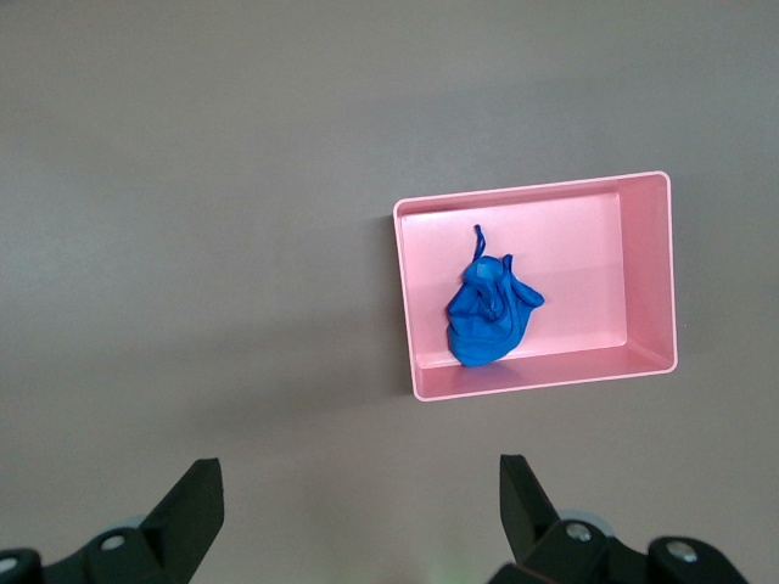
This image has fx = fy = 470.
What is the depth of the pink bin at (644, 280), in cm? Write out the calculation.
Physical span ≈ 33.0 cm
Edge pixels: (403, 301), (672, 271)
Span in pixels = √((672 - 403)² + (301 - 271)²) = 271 px
Distance from the camera = focal length × physical span / span in pixels = 470 × 33.0 / 271 = 57.2 cm
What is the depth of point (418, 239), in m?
0.635
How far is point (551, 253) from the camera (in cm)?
63.9
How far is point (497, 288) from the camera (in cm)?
60.8
